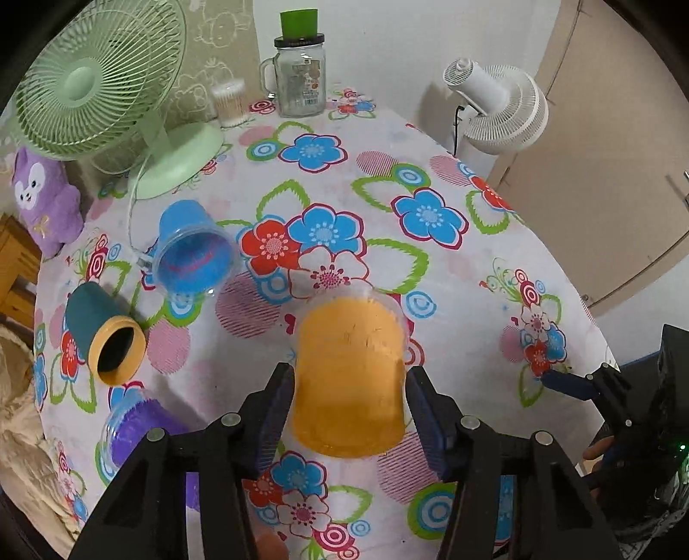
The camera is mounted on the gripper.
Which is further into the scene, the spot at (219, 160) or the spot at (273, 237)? It's the spot at (219, 160).
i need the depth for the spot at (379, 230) Around 251 mm.
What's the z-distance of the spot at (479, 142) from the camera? It's roughly 530 mm from the lens.
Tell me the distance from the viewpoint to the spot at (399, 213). Its depth is about 261 mm.
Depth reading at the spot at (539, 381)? Around 195 mm.
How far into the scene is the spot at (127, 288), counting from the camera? 218 mm, roughly.
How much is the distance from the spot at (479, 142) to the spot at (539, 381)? 608 mm
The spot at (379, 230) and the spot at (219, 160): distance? Somewhere around 246 mm.
